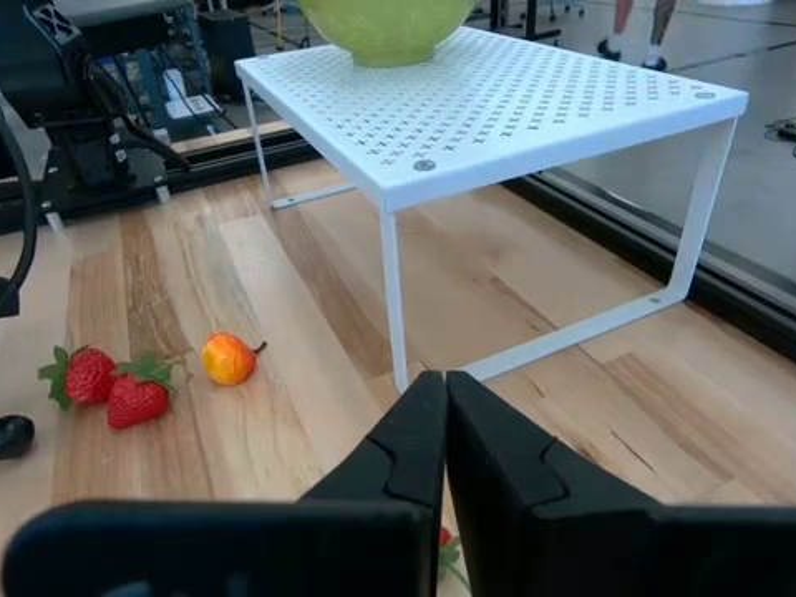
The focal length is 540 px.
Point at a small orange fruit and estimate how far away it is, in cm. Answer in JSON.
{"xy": [229, 357], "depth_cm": 32.7}
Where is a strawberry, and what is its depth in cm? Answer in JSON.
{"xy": [78, 373], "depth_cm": 31.7}
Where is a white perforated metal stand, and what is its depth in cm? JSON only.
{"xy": [431, 130], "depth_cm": 28.0}
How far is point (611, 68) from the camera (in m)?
0.35
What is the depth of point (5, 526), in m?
0.26
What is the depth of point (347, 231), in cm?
48.8
